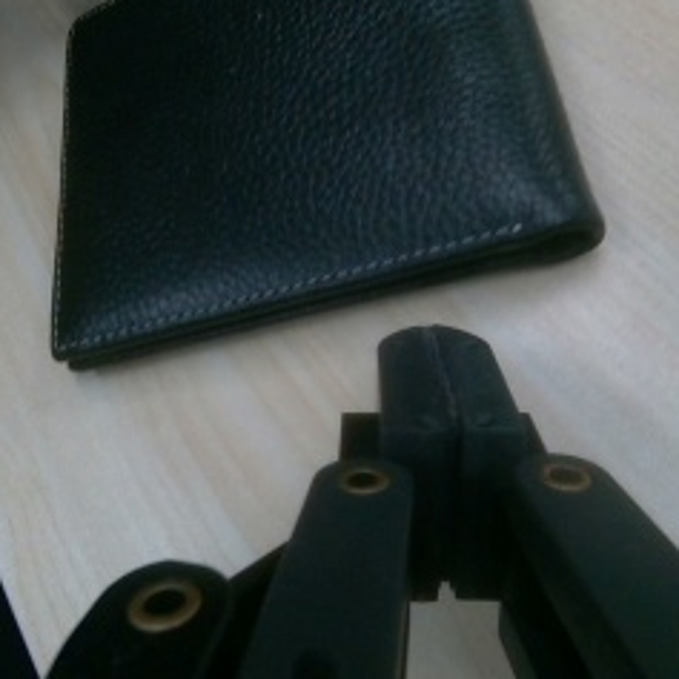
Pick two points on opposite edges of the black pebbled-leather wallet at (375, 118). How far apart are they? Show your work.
Real span ≈ 11.4 cm
Endpoints: (60, 190), (552, 79)
Apparent span = √((552 − 60)² + (190 − 79)²) = 504 px
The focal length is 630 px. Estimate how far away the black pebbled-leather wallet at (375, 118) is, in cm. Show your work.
Distance from the camera = focal length × real span ÷ apparent span = 630 × 11.4 ÷ 504 = 14.2 cm
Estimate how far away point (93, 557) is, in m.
0.128
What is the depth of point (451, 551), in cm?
7.7
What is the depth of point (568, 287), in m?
0.123
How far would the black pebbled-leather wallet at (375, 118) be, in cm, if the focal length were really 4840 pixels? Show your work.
Distance from the camera = focal length × real span ÷ apparent span = 4840 × 11.4 ÷ 504 = 109.5 cm
